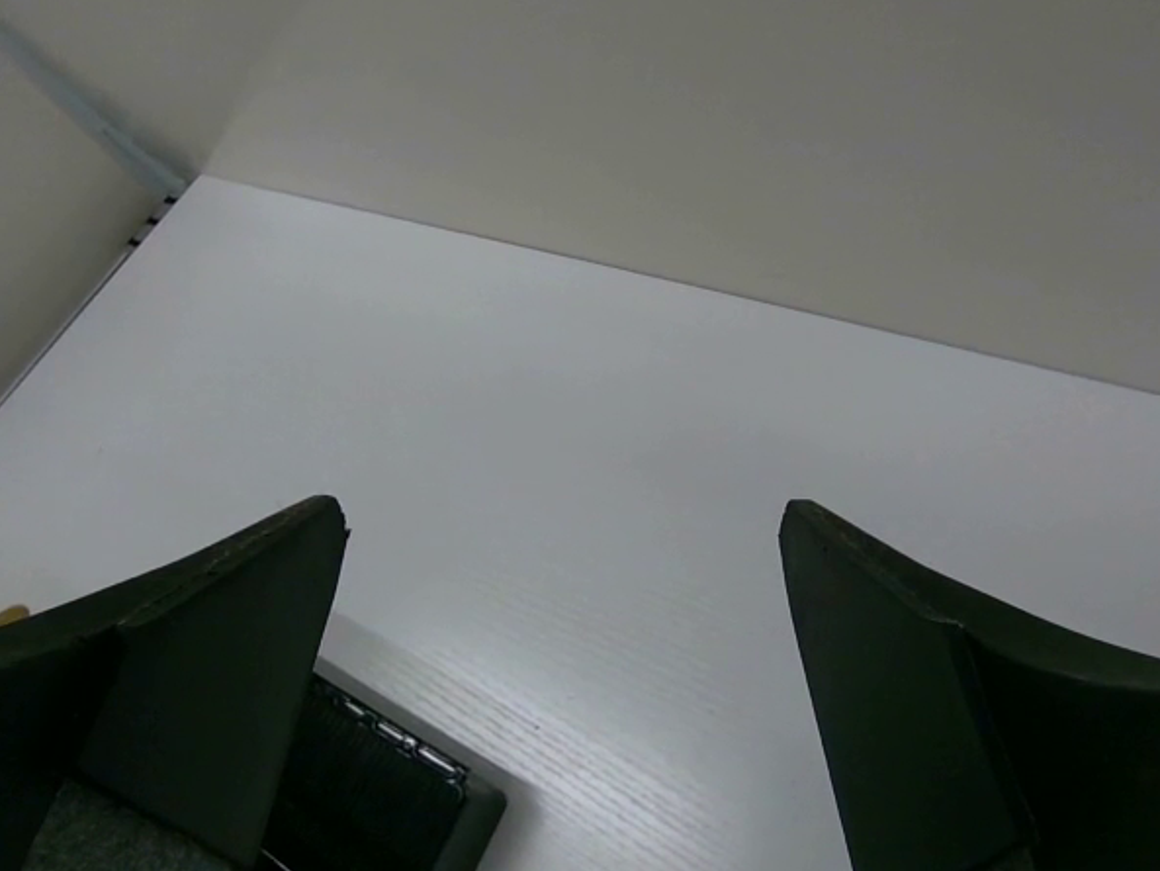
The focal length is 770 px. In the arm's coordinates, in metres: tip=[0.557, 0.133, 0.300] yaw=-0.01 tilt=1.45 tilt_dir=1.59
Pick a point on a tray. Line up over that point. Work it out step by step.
Tray: pixel (398, 795)
Where the gripper would land: (736, 750)
Offset right in the picture ≈ -0.156 m
Offset up in the picture ≈ -0.021 m
Picture right, in the arm's axes = (cos(yaw), sin(yaw)) = (cos(-0.01), sin(-0.01)) = (1.000, -0.010)
Picture up, in the arm's axes = (-sin(yaw), cos(yaw)) = (0.010, 1.000)
Move = offset right × picture right + offset up × picture up = -0.156 × (1.000, -0.010) + (-0.021) × (0.010, 1.000) = (-0.156, -0.019) m
Target = tip + move = (0.557, 0.133) + (-0.156, -0.019) = (0.401, 0.114) m
Distance to move = √((-0.156)² + (-0.019)²) = 0.157 m
Lined up already (within 0.02 m)? 0.157 ≥ 0.02, so no
